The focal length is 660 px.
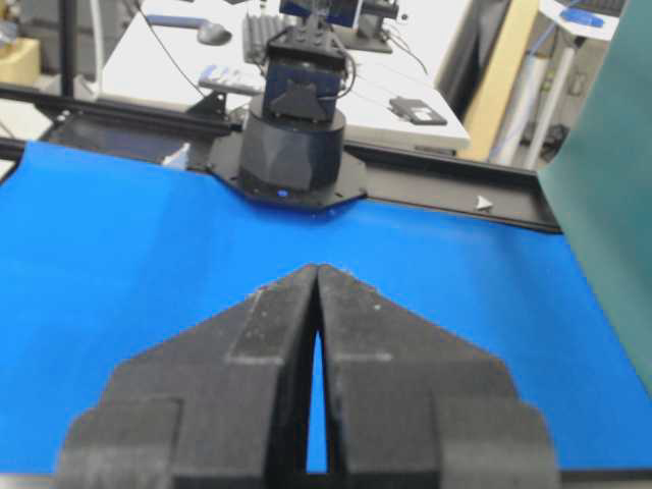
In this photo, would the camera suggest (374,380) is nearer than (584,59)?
Yes

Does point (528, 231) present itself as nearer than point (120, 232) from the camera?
No

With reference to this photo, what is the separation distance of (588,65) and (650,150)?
72.66 inches

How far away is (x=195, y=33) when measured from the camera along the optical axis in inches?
51.23

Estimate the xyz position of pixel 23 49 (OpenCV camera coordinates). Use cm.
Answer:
(-121.3, -82.8, 268.5)

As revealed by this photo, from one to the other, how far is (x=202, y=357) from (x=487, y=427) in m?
0.039

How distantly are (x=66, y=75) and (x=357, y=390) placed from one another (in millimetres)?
914

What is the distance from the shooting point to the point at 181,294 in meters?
0.603

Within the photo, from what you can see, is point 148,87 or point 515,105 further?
point 515,105

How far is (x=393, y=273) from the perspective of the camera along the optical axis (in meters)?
0.688

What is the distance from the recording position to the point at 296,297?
0.410ft

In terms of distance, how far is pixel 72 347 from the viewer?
52.0cm

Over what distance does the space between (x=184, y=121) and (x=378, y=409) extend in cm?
85.9

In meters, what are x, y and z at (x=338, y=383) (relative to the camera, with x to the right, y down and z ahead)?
(0.002, 0.017, 0.087)

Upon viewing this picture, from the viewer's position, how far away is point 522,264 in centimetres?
74.2

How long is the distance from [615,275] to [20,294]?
57.5 cm

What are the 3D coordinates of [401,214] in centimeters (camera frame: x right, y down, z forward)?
(9.4, -4.6, 78.2)

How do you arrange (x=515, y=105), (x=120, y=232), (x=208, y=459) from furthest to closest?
(x=515, y=105), (x=120, y=232), (x=208, y=459)

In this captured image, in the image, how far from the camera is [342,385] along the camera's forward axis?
0.086 meters

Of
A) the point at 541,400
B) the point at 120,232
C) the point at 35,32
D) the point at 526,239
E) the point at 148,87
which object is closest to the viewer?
the point at 541,400

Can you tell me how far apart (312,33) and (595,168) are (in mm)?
370

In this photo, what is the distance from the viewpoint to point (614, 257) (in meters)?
0.700

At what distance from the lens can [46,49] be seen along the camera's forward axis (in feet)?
9.404
